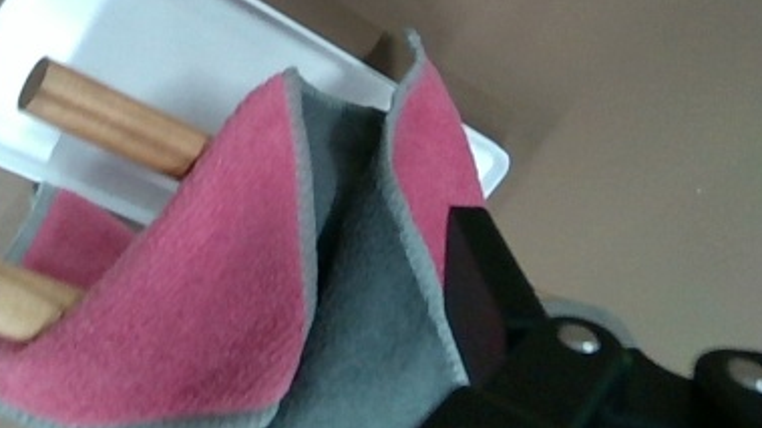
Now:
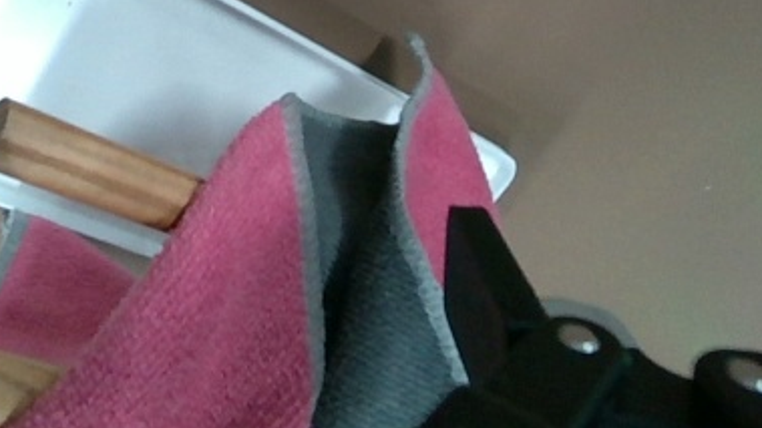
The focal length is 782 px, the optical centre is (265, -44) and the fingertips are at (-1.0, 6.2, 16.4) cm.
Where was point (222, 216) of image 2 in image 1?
[228, 165]
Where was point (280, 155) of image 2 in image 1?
[280, 118]
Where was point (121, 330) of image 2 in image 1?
[139, 256]
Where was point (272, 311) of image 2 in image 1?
[271, 251]
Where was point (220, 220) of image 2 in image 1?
[226, 168]
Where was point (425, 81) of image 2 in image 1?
[417, 67]
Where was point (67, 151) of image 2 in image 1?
[96, 102]
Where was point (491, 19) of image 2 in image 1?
[488, 20]
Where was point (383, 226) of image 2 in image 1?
[371, 184]
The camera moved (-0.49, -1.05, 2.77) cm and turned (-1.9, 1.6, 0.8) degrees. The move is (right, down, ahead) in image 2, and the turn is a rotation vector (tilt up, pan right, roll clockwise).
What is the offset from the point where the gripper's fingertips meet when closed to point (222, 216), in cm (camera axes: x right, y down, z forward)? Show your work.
In image 1: (228, 165)
Lens distortion: small
Corrected for the turn = (228, 165) rotated by (1.9, -1.6, -0.8) degrees = (209, 138)
Parallax in y = 138 - 216 = -78 px
Pixels from centre = 138 - (-44) = 182 px
Depth = (focal length × move down - pixels from centre × move ahead) / parallax = (782 × (-1.05) - 182 × 2.77) / (-78) = (-821.1 - 504.14) / (-78) = -1325.24 / (-78) = 17.0 cm
Right of the camera = (x - centre x) × depth / focal length = (222 - 265) × 17.0 / 782 = -0.9 cm
Down from the camera = (y - centre y) × depth / focal length = (216 - (-44)) × 17.0 / 782 = 5.7 cm
Offset = (right, down, depth) - fingertips = (-0.9, 5.7, 17.0) - (-1.0, 6.2, 16.4) = (0.1, -0.5, 0.6) cm
Between the fingers? maybe
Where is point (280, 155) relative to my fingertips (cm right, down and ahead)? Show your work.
In image 1: (280, 118)
Lens distortion: small
Corrected for the turn = (280, 118) rotated by (1.9, -1.6, -0.8) degrees = (260, 91)
Parallax in y = 91 - 155 = -64 px
Pixels from centre = 91 - (-44) = 135 px
Depth = (focal length × move down - pixels from centre × move ahead) / parallax = (782 × (-1.05) - 135 × 2.77) / (-64) = (-821.1 - 373.95) / (-64) = -1195.05 / (-64) = 18.7 cm
Right of the camera = (x - centre x) × depth / focal length = (280 - 265) × 18.7 / 782 = 0.4 cm
Down from the camera = (y - centre y) × depth / focal length = (155 - (-44)) × 18.7 / 782 = 4.8 cm
Offset = (right, down, depth) - fingertips = (0.4, 4.8, 18.7) - (-1.0, 6.2, 16.4) = (1.4, -1.4, 2.3) cm
Between the fingers? no
